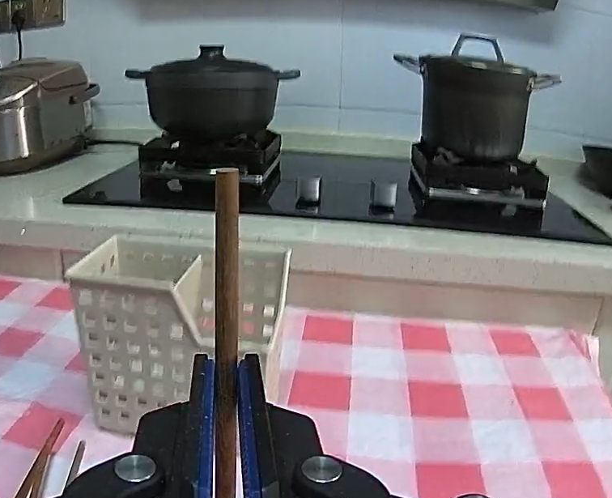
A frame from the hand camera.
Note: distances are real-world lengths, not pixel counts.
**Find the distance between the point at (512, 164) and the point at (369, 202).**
roughly 27.1 centimetres

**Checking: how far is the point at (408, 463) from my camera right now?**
Around 37.3 centimetres.

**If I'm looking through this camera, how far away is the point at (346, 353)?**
Somewhere near 52.6 centimetres.

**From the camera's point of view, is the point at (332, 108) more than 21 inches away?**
Yep

